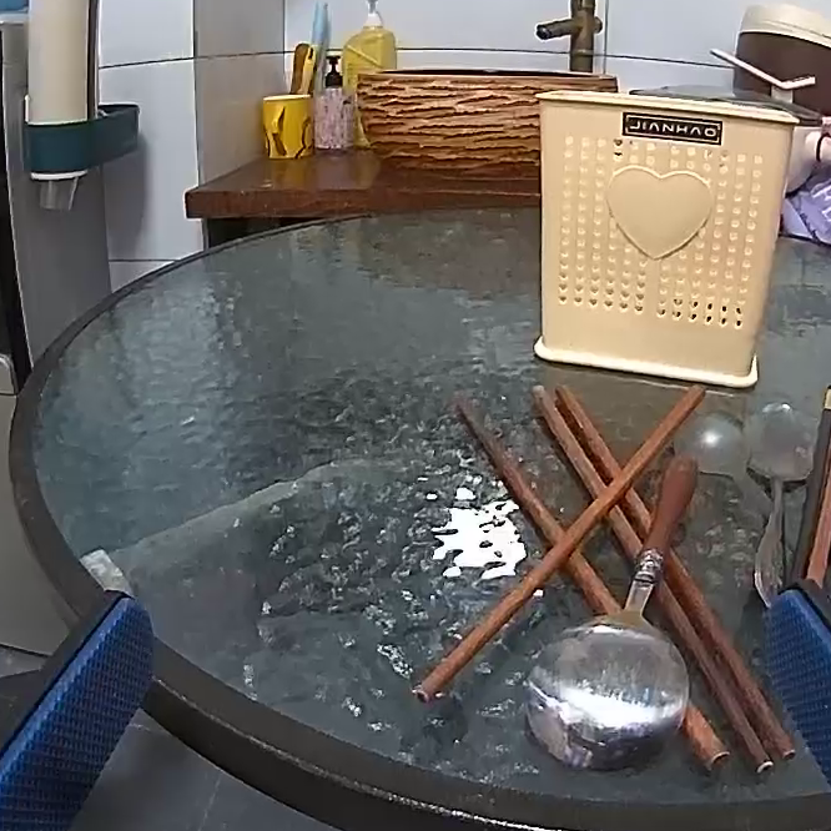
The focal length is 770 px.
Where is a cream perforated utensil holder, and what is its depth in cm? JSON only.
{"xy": [660, 194], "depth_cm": 39.2}
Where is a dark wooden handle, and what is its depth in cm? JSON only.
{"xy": [674, 498], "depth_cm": 29.1}
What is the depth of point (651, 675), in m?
0.202
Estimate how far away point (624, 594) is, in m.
0.264
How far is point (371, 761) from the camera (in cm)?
19.1
